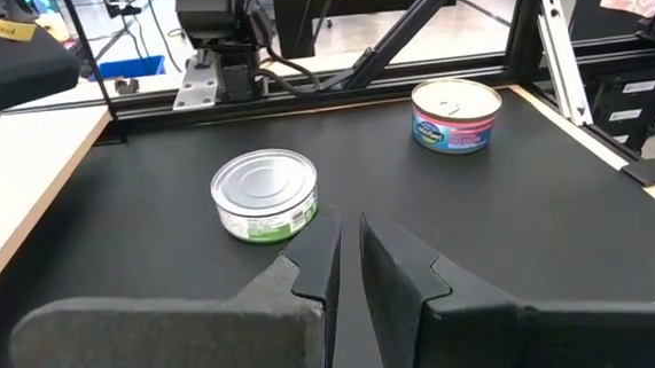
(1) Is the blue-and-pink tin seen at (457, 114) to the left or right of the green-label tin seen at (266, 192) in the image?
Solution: Right
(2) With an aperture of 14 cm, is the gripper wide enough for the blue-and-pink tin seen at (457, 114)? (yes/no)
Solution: Yes
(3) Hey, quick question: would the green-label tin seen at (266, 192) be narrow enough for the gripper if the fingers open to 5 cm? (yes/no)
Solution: No
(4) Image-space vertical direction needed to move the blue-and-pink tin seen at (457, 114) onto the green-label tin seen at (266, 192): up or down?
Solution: Down
